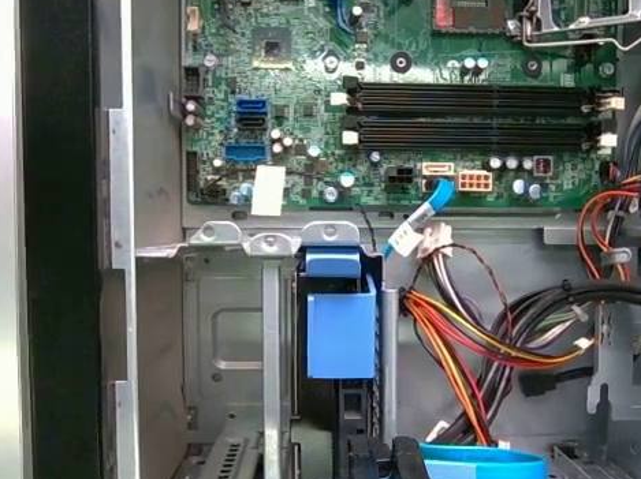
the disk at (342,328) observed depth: 166 mm
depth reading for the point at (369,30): 306 mm
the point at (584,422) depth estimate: 326 mm
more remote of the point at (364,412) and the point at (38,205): the point at (364,412)
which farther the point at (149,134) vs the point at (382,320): the point at (149,134)
